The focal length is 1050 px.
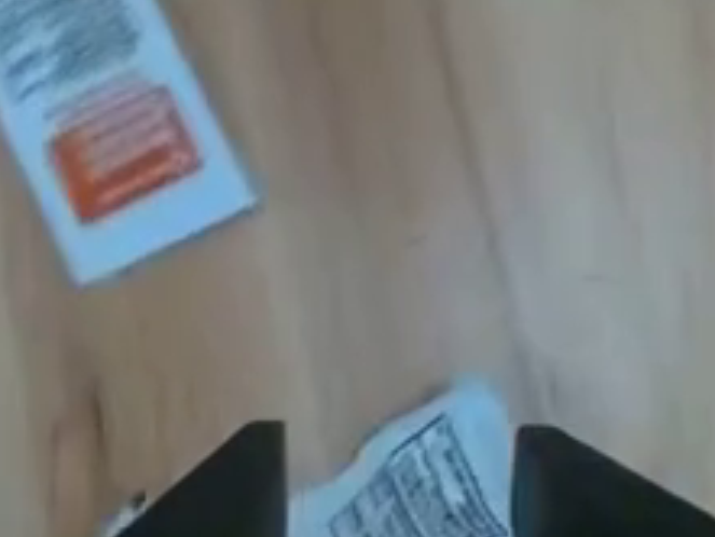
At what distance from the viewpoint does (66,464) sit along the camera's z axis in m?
0.158

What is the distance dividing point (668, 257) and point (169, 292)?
0.080 metres

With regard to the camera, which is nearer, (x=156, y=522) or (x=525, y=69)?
(x=156, y=522)

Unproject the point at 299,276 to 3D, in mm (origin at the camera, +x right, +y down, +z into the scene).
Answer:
(-9, 1, 167)

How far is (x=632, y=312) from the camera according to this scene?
17.1cm

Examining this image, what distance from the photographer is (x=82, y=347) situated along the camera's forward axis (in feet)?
0.529

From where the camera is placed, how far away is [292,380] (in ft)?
0.537

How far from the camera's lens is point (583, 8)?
18.0 centimetres

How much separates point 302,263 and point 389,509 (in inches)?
1.59

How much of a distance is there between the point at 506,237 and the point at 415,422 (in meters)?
0.033

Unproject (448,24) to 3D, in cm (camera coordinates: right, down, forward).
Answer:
(1.5, -4.1, 17.7)

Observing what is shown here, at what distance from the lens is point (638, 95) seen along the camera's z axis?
0.178m

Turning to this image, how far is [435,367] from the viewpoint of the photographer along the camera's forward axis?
16.6 cm

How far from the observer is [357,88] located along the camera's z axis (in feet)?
0.569

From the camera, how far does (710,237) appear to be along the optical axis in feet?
0.574

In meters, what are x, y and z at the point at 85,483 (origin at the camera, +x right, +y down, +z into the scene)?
(-0.041, 0.033, 0.157)

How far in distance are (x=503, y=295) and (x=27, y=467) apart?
7.8 cm

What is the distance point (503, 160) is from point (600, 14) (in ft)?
0.102

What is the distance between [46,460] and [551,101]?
99mm

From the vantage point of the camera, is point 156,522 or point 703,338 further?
point 703,338
